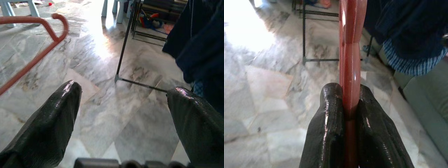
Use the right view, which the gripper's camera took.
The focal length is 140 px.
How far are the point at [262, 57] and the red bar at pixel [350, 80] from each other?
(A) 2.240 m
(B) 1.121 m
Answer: B
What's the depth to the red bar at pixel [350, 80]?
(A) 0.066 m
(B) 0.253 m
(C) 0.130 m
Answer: A
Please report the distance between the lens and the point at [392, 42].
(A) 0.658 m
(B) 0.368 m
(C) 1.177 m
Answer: A
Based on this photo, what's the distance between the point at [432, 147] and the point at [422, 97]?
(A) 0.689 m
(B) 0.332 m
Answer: B
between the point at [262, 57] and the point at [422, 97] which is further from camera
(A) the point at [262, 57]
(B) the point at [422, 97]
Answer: A
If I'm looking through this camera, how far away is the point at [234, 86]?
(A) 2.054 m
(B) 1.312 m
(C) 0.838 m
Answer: C
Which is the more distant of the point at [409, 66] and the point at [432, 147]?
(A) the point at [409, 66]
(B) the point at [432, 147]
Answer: B
